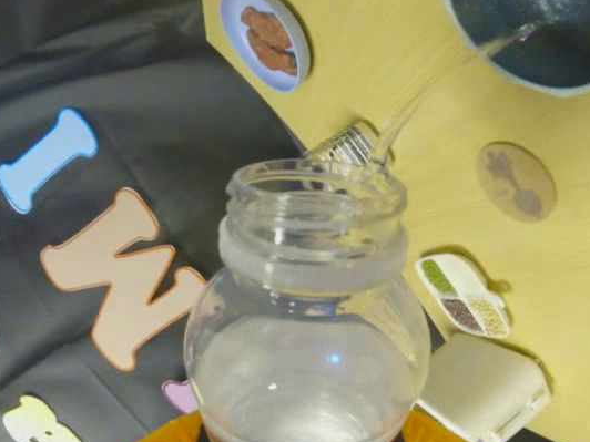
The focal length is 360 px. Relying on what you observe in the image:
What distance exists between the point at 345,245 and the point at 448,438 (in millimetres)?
89

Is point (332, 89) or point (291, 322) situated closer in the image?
point (291, 322)

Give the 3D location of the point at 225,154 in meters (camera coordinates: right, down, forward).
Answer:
(-0.154, -0.173, 0.794)

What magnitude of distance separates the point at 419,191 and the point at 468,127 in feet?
0.532

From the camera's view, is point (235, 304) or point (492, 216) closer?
point (235, 304)

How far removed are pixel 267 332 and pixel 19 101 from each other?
110.8 centimetres

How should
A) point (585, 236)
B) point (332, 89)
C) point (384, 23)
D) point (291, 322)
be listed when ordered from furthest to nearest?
point (332, 89) > point (384, 23) > point (585, 236) > point (291, 322)

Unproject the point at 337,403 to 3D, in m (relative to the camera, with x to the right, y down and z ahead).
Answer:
(0.010, 0.050, 0.076)

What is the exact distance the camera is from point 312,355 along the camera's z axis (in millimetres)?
79

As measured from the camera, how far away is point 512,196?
0.965 feet

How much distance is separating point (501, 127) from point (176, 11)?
0.904m

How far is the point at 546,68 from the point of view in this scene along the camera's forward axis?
0.352ft

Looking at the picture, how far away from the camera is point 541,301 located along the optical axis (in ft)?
1.083

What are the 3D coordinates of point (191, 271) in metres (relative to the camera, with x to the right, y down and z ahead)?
(-0.225, 0.122, 0.758)

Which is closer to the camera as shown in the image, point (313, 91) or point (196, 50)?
point (313, 91)

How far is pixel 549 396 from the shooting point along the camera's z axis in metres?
0.358

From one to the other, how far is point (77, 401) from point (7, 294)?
1.203 feet

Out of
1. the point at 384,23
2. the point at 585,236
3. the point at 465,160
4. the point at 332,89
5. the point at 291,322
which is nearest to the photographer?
the point at 291,322

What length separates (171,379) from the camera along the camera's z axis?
726mm

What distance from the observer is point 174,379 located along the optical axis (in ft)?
2.385

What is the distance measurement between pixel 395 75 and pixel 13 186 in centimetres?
91.9

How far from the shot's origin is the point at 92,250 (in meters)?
0.741

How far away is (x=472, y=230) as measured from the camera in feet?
1.272
